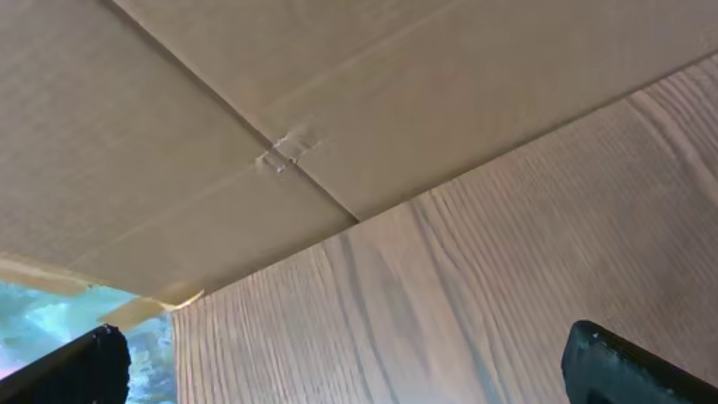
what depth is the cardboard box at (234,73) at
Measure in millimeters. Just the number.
252
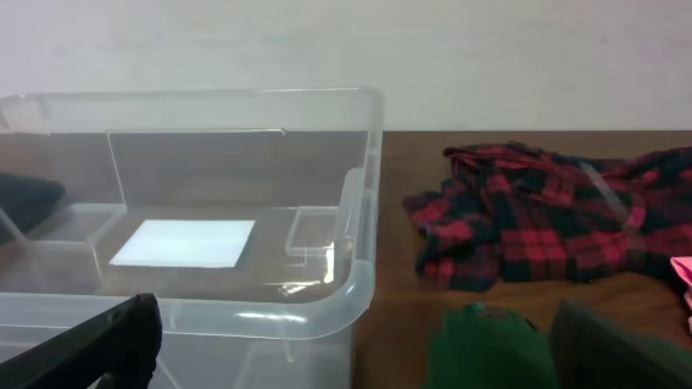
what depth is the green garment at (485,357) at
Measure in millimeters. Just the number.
262
